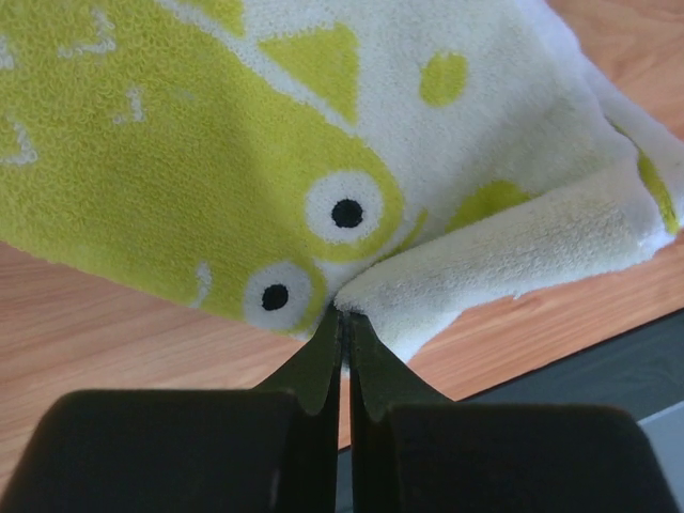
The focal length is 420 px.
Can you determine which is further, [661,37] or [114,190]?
[661,37]

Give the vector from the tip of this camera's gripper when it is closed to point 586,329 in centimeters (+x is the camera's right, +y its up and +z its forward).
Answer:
(13.2, -1.8, 7.9)

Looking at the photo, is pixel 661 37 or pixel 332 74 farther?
pixel 661 37

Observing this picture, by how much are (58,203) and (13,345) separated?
0.231 feet

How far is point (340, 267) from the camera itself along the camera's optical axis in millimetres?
131

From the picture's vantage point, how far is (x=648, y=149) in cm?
11.9

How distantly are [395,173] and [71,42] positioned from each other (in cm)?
8.0

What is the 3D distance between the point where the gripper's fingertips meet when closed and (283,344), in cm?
3.2

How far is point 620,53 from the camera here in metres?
0.134

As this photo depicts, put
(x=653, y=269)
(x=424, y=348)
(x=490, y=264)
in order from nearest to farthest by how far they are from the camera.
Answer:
(x=490, y=264), (x=424, y=348), (x=653, y=269)

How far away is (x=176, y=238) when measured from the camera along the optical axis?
10.5cm

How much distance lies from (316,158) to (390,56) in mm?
31

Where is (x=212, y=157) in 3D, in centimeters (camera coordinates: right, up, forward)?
(-3.3, 2.4, 10.0)

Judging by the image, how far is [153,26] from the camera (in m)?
0.081

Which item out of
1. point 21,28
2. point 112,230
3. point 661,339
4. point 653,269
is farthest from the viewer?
point 661,339

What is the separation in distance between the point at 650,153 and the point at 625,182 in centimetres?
1.2

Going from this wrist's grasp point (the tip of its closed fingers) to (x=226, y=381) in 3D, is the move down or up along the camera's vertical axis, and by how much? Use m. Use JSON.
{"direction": "down", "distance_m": 0.028}

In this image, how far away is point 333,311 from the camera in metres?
0.134

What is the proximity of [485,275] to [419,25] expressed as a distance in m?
0.070

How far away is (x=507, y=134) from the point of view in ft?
0.401

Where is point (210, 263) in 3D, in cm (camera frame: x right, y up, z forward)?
(-3.8, -0.1, 11.3)

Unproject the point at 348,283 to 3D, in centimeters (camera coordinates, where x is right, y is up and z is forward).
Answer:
(0.0, -0.8, 13.4)

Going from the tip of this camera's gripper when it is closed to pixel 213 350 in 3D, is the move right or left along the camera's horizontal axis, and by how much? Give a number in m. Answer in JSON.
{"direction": "left", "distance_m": 0.049}

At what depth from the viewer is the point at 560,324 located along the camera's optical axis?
217 mm

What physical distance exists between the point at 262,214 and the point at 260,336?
0.202ft

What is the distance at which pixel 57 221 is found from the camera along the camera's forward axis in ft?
0.296

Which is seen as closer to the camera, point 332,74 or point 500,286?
point 332,74
